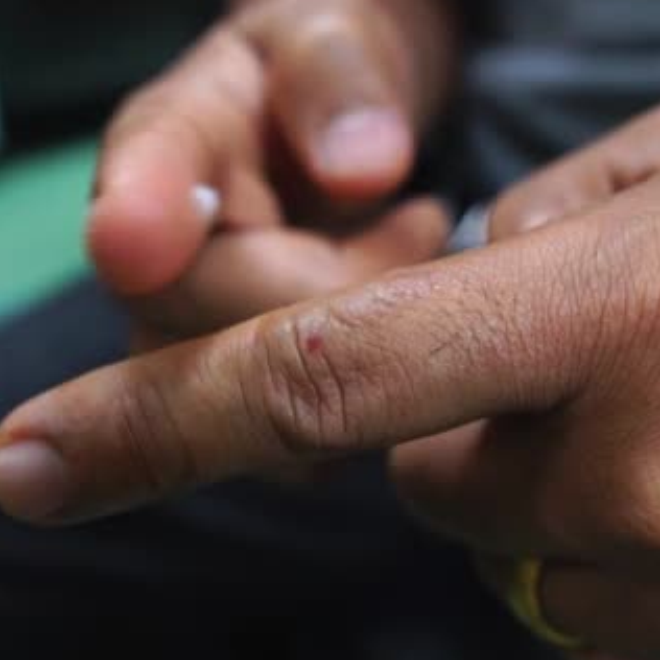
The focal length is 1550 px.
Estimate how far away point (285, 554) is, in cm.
30.7
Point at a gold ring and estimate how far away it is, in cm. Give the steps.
Position in the image: (533, 608)
Edges: (512, 567), (567, 650)
Apparent span = sqrt((567 - 512)**2 + (650 - 567)**2) = 100 px
Physical span ~ 1.4 cm
Depth = focal length * physical span / apparent span = 1550 * 1.4 / 100 = 21.7 cm
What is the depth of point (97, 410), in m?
0.201
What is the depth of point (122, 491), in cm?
20.3
